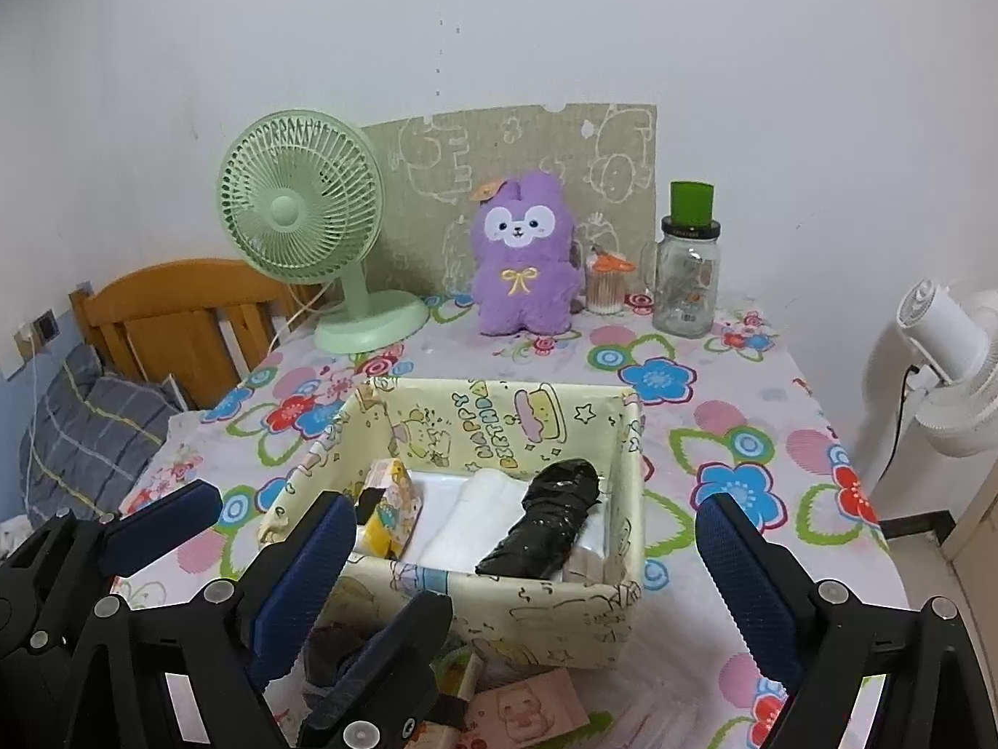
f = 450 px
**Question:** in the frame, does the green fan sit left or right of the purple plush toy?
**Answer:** left

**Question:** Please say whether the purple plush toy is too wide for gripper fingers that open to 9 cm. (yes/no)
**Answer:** Yes.

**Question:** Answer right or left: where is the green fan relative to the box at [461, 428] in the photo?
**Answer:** left

